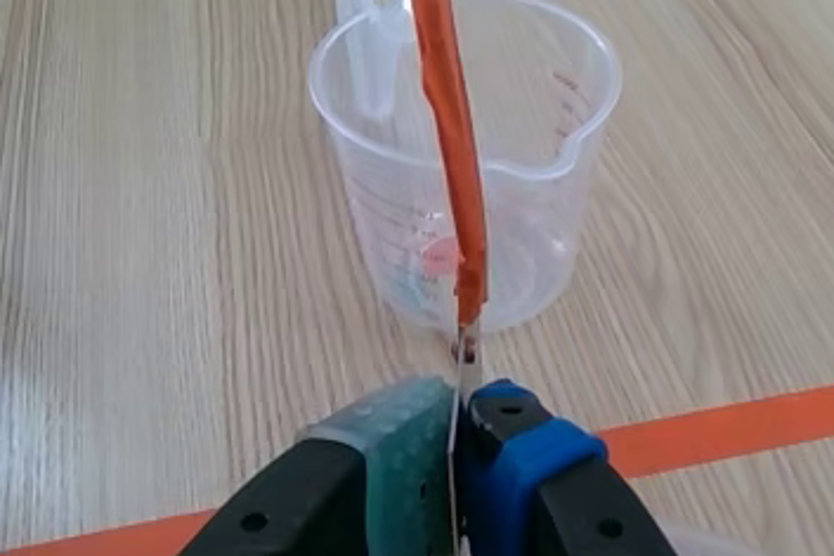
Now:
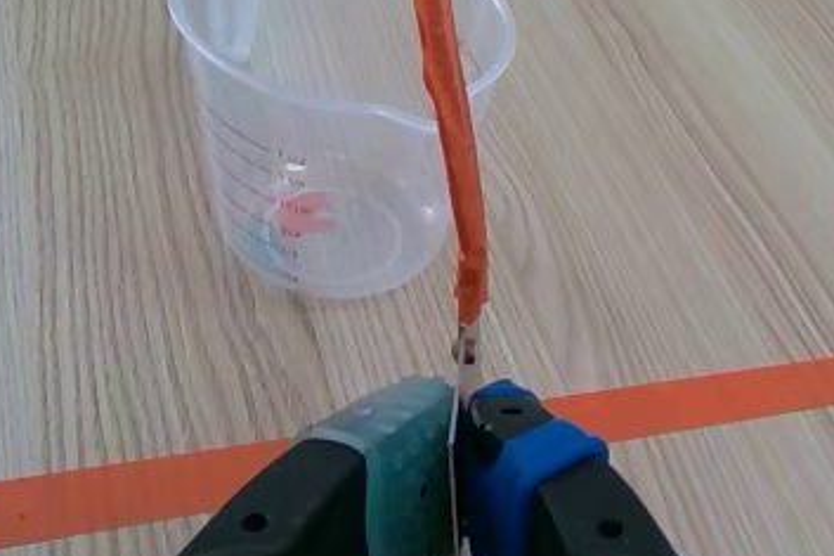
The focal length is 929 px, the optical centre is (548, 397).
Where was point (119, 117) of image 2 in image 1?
[284, 183]
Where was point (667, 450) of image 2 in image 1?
[796, 461]
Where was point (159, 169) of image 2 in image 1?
[319, 227]
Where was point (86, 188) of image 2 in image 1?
[258, 250]
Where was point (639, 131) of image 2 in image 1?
[765, 145]
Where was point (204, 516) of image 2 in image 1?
hidden
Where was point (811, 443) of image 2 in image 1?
out of view
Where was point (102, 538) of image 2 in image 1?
out of view
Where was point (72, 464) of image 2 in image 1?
hidden
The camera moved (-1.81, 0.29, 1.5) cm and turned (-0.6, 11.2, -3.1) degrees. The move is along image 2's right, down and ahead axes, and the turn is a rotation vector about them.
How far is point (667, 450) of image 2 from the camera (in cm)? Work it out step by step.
In image 1: (796, 461)
Lens distortion: small
Without the rotation = (796, 461) rotated by (0.6, -11.2, 3.1) degrees = (605, 457)
Disparity in x = 605 - 667 = -62 px
Pixels from centre = 605 - 548 = 57 px
Depth = (focal length * move right - pixels from centre * move ahead) / disparity = (929 * (-1.81) - 57 * 1.5) / (-62) = (-1681.49 - 85.5) / (-62) = -1766.99 / (-62) = 28.5 cm
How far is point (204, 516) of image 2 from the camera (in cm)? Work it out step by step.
In image 1: hidden, so can't triangulate
Estimated depth: about 24.7 cm
